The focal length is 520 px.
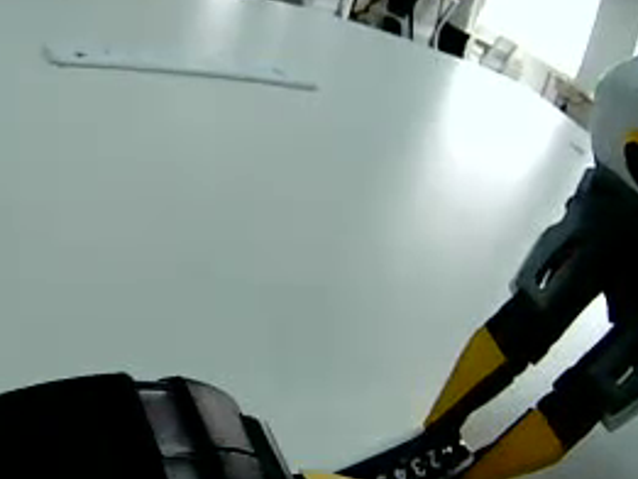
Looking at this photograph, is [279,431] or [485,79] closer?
[279,431]

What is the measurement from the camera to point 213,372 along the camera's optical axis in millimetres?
193

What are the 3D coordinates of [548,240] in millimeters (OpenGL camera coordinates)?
(108, -1, -221)

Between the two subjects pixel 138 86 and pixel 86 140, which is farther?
pixel 138 86

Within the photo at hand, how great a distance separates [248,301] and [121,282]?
0.192 ft

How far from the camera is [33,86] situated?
333 mm

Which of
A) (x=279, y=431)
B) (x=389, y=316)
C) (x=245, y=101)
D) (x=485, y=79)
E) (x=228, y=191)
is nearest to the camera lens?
(x=279, y=431)

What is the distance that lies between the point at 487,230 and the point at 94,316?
33.1 cm

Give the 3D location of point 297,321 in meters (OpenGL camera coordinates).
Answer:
(-0.009, -0.037, -0.238)

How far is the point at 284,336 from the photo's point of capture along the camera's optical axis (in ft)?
0.745

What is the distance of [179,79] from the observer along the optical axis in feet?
1.443

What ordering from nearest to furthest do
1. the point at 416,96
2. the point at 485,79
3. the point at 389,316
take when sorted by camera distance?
the point at 389,316 < the point at 416,96 < the point at 485,79

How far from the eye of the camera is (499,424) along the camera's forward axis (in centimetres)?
23.9

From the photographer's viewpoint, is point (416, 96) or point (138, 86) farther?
point (416, 96)

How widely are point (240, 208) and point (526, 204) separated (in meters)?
0.364

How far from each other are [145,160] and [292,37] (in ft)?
1.772

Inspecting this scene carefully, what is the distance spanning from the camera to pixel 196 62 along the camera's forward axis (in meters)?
0.497

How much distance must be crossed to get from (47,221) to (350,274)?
0.533 ft

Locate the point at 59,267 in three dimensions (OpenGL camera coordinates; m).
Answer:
(-0.109, -0.013, -0.201)

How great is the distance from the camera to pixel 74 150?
0.921ft

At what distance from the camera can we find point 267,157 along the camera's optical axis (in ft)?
1.207

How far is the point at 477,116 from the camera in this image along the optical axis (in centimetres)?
79.6

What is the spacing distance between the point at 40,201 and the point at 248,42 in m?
0.478
